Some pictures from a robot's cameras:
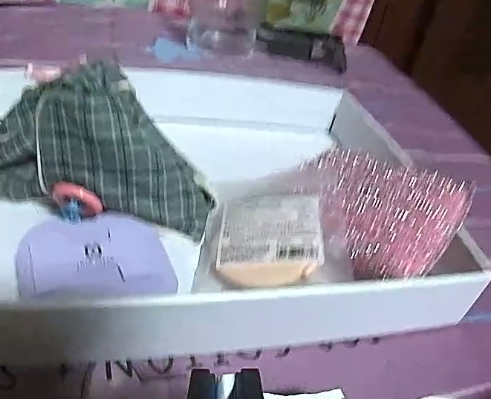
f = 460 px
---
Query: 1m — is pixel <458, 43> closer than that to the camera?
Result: yes
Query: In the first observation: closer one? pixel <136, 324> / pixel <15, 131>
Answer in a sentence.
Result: Pixel <136, 324> is closer to the camera.
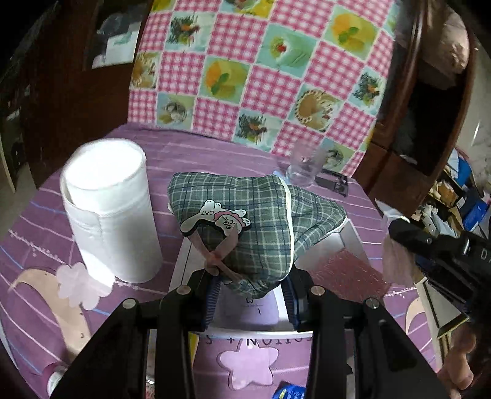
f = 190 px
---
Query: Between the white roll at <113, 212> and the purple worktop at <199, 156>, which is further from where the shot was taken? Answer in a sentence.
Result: The purple worktop is the farther one.
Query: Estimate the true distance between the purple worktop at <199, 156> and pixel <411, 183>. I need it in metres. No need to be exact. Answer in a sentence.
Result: I'd say 0.79m.
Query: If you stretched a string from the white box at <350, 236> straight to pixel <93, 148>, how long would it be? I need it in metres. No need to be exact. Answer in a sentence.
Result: The distance is about 0.39m.
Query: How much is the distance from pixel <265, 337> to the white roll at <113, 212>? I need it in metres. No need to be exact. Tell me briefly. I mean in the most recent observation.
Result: approx 0.17m
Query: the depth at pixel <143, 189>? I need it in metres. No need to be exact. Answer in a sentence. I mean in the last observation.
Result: It's about 0.13m away.
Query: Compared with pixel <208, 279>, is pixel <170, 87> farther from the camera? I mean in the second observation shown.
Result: yes
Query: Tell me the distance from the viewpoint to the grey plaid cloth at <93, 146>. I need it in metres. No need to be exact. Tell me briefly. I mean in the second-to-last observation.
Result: 0.19m, roughly.
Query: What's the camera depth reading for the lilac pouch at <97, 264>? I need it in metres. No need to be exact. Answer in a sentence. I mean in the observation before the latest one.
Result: The depth is 0.17m.
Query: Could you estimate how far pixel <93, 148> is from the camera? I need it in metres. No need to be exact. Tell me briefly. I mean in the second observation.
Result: Roughly 0.12m from the viewpoint.
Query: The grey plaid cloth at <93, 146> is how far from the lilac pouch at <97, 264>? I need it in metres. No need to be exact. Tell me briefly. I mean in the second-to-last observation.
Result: Just about 0.05m.
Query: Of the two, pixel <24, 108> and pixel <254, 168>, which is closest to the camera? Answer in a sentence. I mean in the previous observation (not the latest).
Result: Pixel <24, 108> is closer.
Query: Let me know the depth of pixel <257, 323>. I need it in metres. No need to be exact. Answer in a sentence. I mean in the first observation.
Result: The camera is 0.17m from pixel <257, 323>.
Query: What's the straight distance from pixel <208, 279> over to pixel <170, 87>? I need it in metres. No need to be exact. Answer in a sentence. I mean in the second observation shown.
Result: It comes to 0.53m.
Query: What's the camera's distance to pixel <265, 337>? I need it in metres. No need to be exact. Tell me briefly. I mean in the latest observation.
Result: Around 0.15m.
